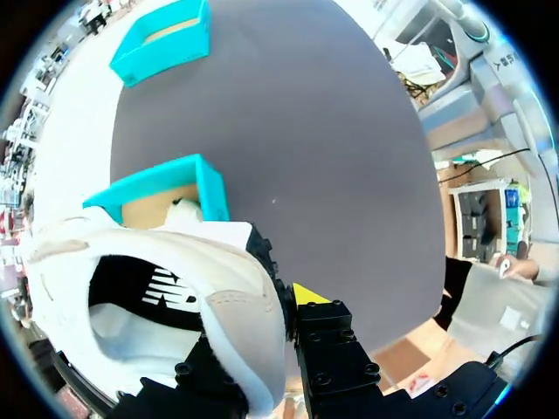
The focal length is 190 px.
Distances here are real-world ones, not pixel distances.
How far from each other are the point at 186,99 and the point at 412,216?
687mm

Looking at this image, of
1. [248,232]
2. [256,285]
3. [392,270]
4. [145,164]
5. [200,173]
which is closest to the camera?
[256,285]

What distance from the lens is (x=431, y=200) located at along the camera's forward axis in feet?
1.397

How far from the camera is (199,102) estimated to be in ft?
1.218

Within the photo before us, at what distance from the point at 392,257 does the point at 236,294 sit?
18.68 inches

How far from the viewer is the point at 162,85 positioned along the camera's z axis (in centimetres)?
36.0

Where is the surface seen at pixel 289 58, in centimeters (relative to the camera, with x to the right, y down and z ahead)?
(3.4, -45.2, 39.4)

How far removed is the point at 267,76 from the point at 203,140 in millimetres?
240

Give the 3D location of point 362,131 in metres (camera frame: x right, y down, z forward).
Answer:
(0.216, -0.212, 0.406)

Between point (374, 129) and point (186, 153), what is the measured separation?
1.561 ft

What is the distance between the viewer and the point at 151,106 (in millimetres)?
358

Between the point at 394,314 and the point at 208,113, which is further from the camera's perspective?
the point at 394,314

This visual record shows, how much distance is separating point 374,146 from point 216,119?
1.303 ft

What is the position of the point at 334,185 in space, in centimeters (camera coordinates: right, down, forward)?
(12.5, -6.3, 39.6)

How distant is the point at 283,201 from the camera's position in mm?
386

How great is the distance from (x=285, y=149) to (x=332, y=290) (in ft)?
1.109

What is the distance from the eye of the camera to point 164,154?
0.363 metres

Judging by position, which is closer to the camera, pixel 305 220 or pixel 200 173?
pixel 200 173

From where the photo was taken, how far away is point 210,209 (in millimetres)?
250

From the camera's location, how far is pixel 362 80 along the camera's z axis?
41.2 centimetres

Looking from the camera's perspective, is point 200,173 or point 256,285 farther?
point 200,173

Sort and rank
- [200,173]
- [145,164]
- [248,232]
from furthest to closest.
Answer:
[145,164]
[200,173]
[248,232]

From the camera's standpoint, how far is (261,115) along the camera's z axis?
1.261 feet
